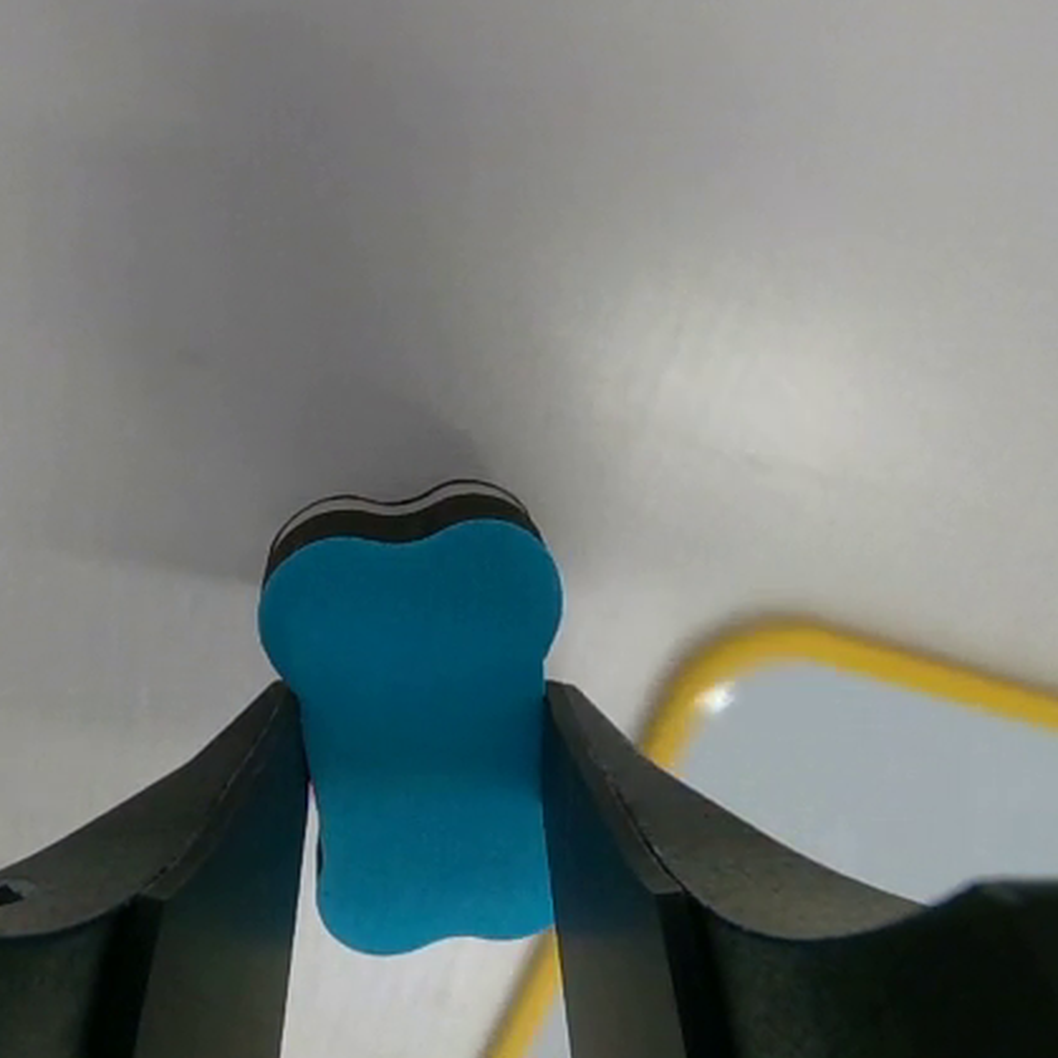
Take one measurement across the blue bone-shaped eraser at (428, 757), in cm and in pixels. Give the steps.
Actual size ≈ 6.6 cm
Edge pixels: (396, 503), (452, 936)
Size in pixels = √((452 − 396)² + (936 − 503)²) = 437 px
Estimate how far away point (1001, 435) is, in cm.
15.5
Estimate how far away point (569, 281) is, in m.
0.145
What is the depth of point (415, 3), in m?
0.130
